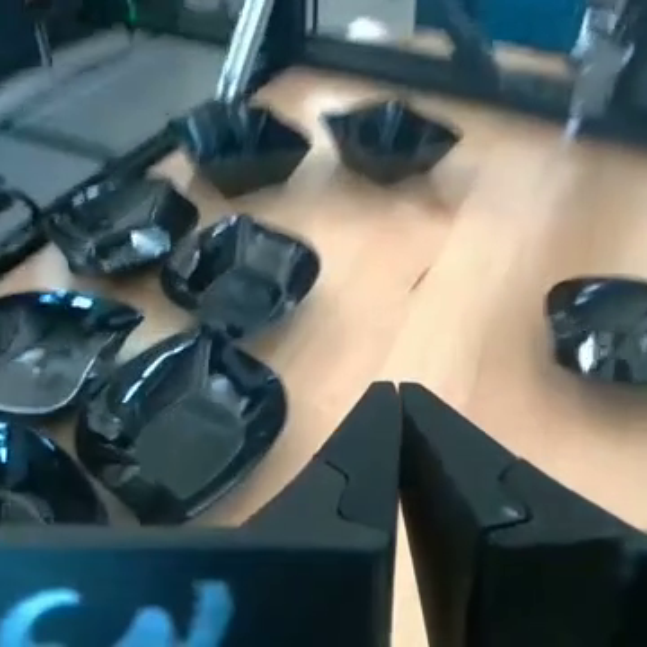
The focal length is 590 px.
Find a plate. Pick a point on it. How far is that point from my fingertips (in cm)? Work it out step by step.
Where the fingertips would meet: pixel (394, 423), depth ≈ 10.9 cm
Plate: pixel (184, 419), depth ≈ 26.4 cm
Ahead = object depth − fingertip depth = 26.4 − 10.9 = 15.5 cm
Right of the fingertips ≈ -7.9 cm
Down from the fingertips ≈ 2.5 cm
Straight-line distance = √(ahead² + right² + down²) = √(15.5² + (-7.9)² + 2.5²) = 17.6 cm
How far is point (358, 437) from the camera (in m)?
0.081
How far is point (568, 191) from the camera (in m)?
0.465
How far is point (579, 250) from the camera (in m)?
0.408
